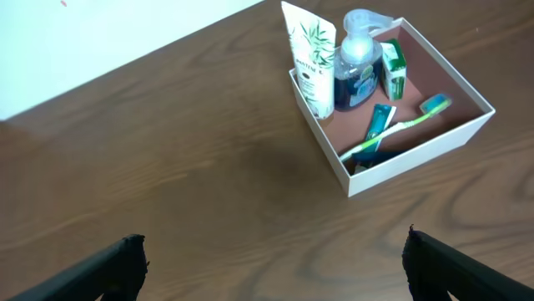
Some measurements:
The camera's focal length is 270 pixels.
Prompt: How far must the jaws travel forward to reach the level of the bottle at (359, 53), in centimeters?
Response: 30.4 cm

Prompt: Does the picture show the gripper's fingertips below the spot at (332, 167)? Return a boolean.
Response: true

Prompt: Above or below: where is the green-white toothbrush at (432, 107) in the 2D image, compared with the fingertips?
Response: above

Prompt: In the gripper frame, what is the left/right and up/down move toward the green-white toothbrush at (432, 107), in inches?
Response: 9.2 in to the right, 1.6 in down

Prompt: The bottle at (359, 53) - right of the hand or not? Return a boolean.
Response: true

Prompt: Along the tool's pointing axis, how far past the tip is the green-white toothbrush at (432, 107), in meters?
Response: 0.303 m

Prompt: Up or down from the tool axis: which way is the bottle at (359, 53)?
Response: up

